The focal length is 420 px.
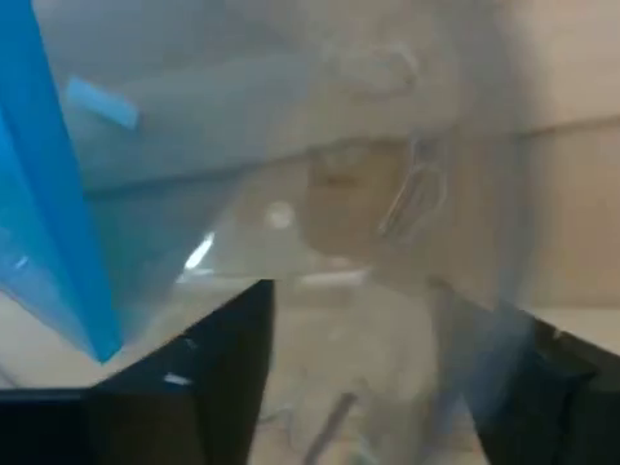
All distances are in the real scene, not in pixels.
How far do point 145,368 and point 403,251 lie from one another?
9.2 cm

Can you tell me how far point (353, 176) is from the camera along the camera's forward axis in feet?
0.453

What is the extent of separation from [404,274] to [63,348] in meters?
0.174

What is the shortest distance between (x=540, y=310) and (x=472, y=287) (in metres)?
0.022

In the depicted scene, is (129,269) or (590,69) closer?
(590,69)

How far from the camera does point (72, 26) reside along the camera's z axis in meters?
0.164

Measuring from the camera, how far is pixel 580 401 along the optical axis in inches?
2.33

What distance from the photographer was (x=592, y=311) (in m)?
0.123

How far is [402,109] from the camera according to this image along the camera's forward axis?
0.424ft

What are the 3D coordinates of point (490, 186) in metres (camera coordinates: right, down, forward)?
(0.054, -0.014, 0.123)

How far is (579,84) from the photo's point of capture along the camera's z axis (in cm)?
11.2

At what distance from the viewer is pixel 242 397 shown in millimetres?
76

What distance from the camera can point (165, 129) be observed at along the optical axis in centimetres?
16.0

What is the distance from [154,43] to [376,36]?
0.267ft

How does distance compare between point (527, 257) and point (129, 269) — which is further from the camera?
point (129, 269)

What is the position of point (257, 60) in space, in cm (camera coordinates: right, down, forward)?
(-1.7, -5.8, 14.2)

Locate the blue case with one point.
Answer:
(12,169)
